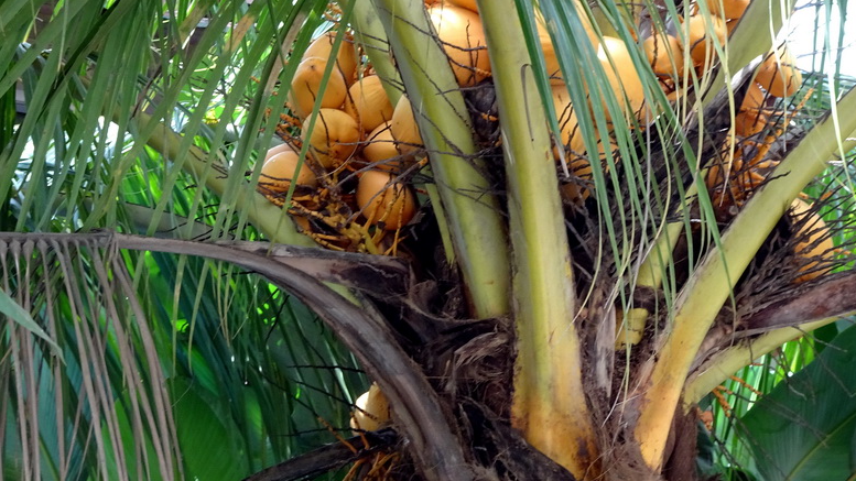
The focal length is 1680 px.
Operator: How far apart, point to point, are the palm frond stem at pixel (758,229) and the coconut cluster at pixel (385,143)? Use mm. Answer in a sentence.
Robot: The coconut cluster at pixel (385,143) lies at a distance from the palm frond stem at pixel (758,229) of about 886 mm.
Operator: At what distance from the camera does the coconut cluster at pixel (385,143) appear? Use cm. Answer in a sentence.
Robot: In camera coordinates, the coconut cluster at pixel (385,143) has a depth of 395.3 cm.
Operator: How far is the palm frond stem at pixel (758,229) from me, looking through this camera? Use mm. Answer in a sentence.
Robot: The palm frond stem at pixel (758,229) appears at a camera distance of 3767 mm.
